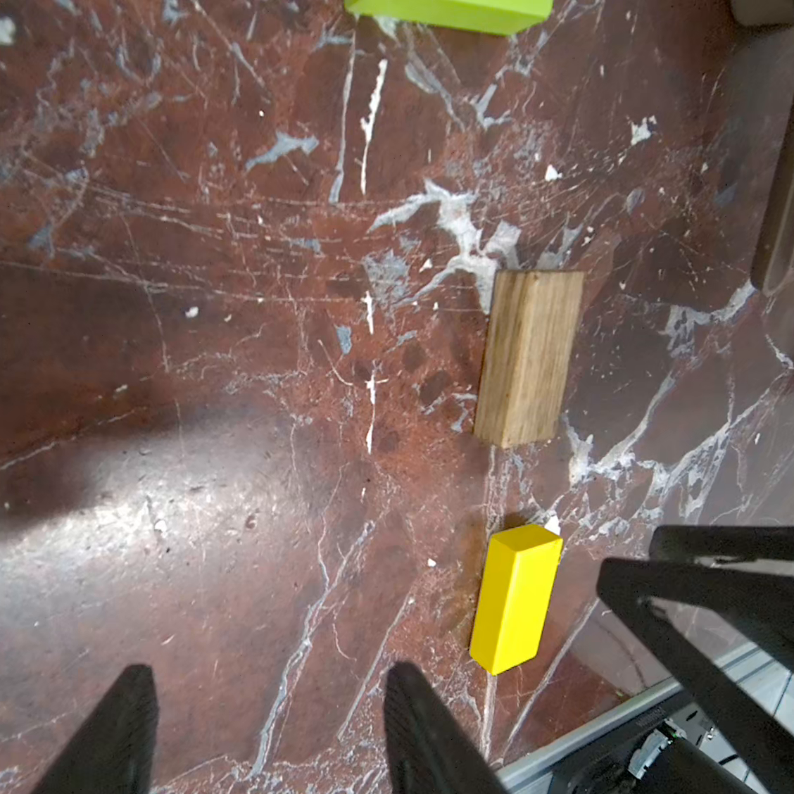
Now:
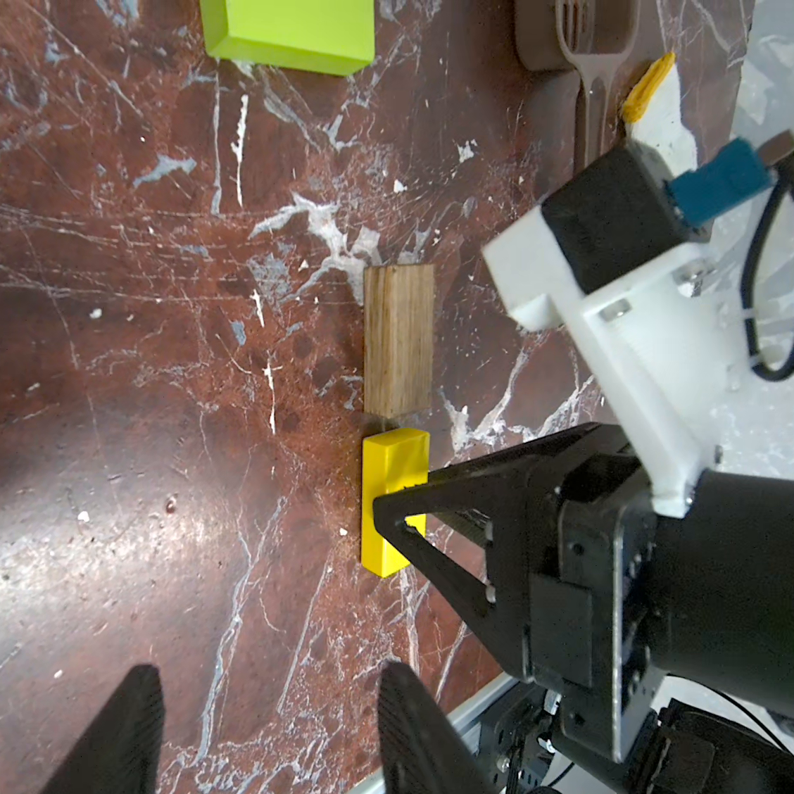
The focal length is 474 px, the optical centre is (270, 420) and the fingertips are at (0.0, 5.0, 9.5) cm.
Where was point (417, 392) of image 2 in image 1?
[541, 419]
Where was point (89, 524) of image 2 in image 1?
[166, 534]
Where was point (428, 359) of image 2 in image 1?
[560, 382]
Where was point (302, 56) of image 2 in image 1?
[458, 10]
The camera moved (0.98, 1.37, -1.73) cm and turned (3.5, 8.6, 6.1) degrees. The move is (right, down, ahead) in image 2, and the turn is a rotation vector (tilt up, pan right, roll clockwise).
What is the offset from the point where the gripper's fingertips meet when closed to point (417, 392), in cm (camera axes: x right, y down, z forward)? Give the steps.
In image 1: (541, 419)
Lens distortion: small
Corrected for the turn = (541, 419) rotated by (-3.5, -8.6, -6.1) degrees = (454, 424)
Disparity in x = 454 - 417 = 37 px
Pixels from centre = 454 - 270 = 184 px
Depth = (focal length * move right - pixels from centre * move ahead) / disparity = (474 * 0.98 - 184 * (-1.73)) / 37 = (464.52 - (-318.32)) / 37 = 782.84 / 37 = 21.2 cm
Right of the camera = (x - centre x) * depth / focal length = (417 - 270) * 21.2 / 474 = 6.6 cm
Down from the camera = (y - centre y) * depth / focal length = (392 - 420) * 21.2 / 474 = -1.3 cm
From the fingertips = (right, down, depth) - fingertips = (6.6, -1.3, 21.2) - (0.0, 5.0, 9.5) = (6.6, -6.3, 11.7) cm
Is that point where the fingertips would close? no
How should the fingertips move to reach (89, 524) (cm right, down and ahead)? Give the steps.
In image 1: (166, 534)
Lens distortion: small
Corrected for the turn = (166, 534) rotated by (-3.5, -8.6, -6.1) degrees = (101, 586)
Disparity in y = 586 - 524 = 62 px
Pixels from centre = 586 - 420 = 166 px
Depth = (focal length * move down - pixels from centre * move ahead) / disparity = (474 * 1.37 - 166 * (-1.73)) / 62 = (649.38 - (-287.18)) / 62 = 936.56 / 62 = 15.1 cm
Right of the camera ~ -5.8 cm
Down from the camera ~ 3.1 cm
From the fingertips = (right, down, depth) - fingertips = (-5.8, 3.1, 15.1) - (0.0, 5.0, 9.5) = (-5.8, -1.9, 5.6) cm
Is that point where the fingertips would close? no
